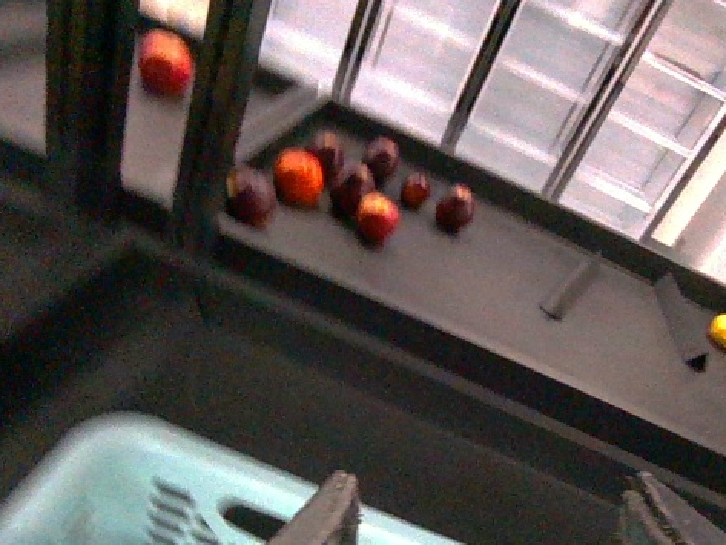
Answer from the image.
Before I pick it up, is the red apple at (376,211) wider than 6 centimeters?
yep

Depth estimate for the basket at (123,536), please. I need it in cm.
40.1 centimeters

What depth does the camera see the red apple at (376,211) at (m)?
1.167 meters

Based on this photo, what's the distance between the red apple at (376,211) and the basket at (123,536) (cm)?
86.9 centimeters

